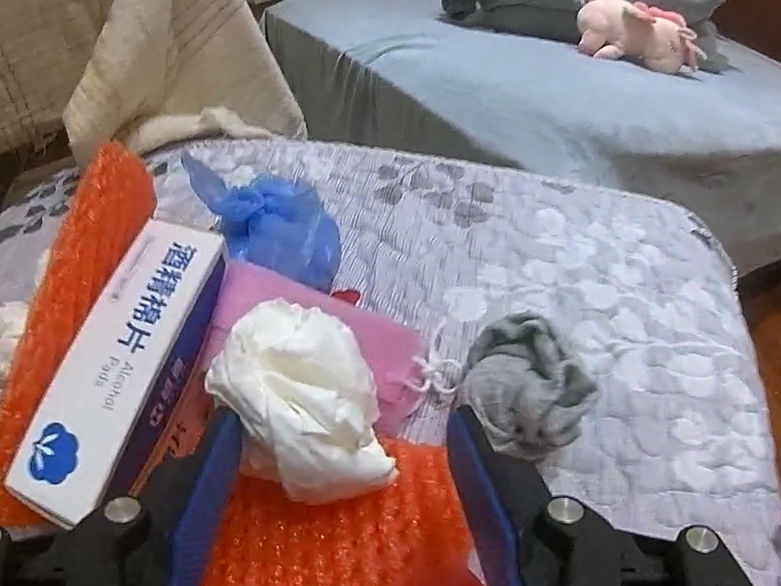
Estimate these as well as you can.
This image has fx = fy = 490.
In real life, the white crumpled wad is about 6 cm long.
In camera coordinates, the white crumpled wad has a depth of 12 cm.
